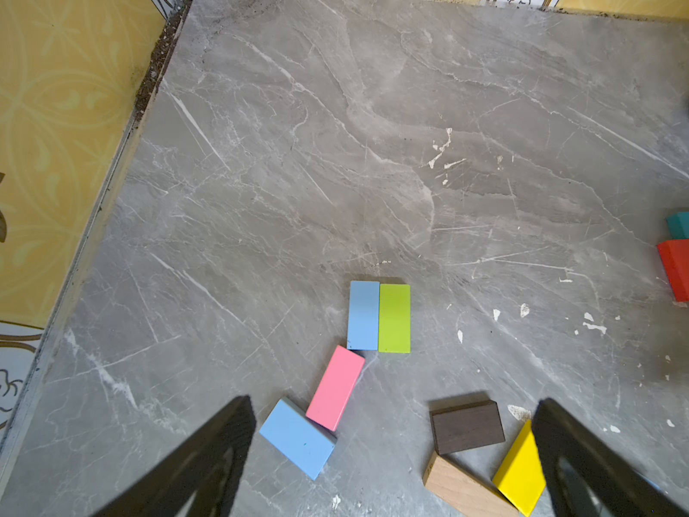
If you ran np.fliplr on the photo, which side would the yellow block seen at x=520, y=470 appear on, right or left?
[A] right [B] left
B
If I'm looking into the lens and want the red block seen at x=686, y=269 moved next to the lime-green block seen at x=395, y=319, do I move it to my right or left?
[A] right [B] left
A
Looking from the camera, where would a wedge on the dark brown block seen at x=467, y=425 stop it from drifting sideways into the bright pink block seen at x=335, y=387, left or right?
[A] right [B] left
B
If the camera pans left, will the tan wood block seen at x=460, y=490 drift toward the middle of the frame?
[A] no [B] yes
A
Taking x as the pixel column, increasing rightward, which object would argmin over x return: the tan wood block seen at x=460, y=490 or the red block seen at x=686, y=269?
[A] the tan wood block [B] the red block
A
